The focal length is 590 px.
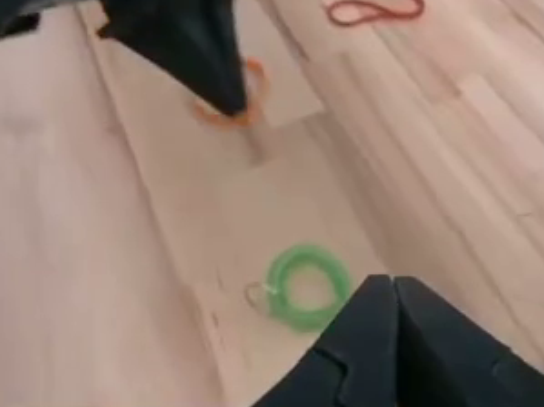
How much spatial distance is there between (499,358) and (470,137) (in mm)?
347

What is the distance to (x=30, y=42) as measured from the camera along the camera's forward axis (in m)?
0.49

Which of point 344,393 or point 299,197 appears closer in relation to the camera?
point 344,393

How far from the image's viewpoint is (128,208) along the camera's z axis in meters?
0.39

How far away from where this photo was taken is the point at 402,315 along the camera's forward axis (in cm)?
8.6

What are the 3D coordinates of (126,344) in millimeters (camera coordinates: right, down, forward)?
(-78, 77, 333)

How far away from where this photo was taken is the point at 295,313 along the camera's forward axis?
0.33 metres

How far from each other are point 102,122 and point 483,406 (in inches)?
15.97

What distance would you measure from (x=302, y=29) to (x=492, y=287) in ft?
0.84

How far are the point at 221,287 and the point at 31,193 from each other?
14.7 centimetres

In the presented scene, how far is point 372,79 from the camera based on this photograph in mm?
432

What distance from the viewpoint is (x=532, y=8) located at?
18.23 inches

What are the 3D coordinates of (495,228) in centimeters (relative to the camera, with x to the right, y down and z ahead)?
(13.8, 1.5, 34.9)

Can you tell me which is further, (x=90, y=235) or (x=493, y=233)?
(x=90, y=235)

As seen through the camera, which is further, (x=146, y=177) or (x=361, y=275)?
(x=146, y=177)

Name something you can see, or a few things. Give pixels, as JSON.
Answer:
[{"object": "green ring", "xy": [306, 284]}]

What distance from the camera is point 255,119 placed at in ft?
1.38

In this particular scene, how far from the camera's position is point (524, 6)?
1.526 ft
